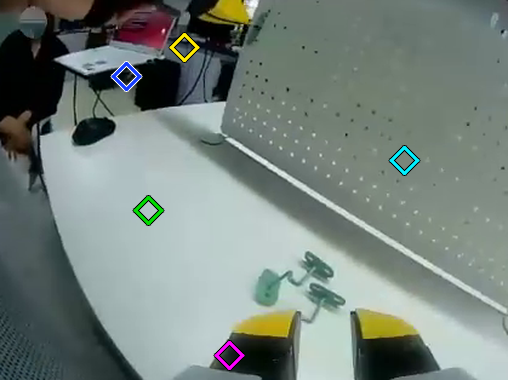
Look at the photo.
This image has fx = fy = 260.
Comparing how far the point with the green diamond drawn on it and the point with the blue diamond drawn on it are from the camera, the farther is the point with the blue diamond drawn on it.
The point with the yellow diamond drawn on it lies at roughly 222.8 cm from the camera.
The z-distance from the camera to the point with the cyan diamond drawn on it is 31.9 cm.
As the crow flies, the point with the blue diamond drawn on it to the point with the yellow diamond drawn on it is 173.0 cm.
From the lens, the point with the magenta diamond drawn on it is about 6.7 cm away.
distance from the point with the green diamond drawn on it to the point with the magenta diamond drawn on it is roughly 29.5 cm
